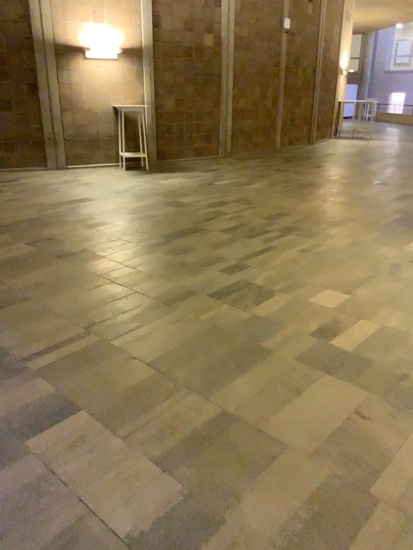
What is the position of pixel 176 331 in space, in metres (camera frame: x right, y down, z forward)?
(-0.19, 0.39, 2.91)

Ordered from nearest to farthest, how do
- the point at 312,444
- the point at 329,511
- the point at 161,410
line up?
the point at 329,511 < the point at 312,444 < the point at 161,410

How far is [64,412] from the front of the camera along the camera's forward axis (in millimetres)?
2156

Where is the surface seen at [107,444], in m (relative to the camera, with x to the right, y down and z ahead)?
(-0.42, 0.75, 1.96)

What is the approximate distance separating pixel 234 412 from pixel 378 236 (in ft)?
10.7

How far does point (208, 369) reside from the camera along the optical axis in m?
2.51

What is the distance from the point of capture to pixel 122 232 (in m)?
4.91

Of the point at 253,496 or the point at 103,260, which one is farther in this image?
the point at 103,260

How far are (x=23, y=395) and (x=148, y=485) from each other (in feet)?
2.93

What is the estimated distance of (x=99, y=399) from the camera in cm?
225

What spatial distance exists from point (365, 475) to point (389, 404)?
503 mm

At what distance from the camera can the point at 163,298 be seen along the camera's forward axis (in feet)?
11.0

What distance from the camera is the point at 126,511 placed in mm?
1653

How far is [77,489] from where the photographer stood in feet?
5.68

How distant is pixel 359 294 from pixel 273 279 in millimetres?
668

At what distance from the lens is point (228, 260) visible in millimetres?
4117

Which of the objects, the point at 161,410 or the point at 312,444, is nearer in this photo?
the point at 312,444

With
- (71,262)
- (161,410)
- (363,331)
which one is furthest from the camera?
(71,262)

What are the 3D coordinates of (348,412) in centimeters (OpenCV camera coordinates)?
(67, 68, 216)

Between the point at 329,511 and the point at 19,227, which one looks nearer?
the point at 329,511

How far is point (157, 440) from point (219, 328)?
1.06 m

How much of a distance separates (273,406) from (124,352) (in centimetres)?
94

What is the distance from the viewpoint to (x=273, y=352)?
2670 mm
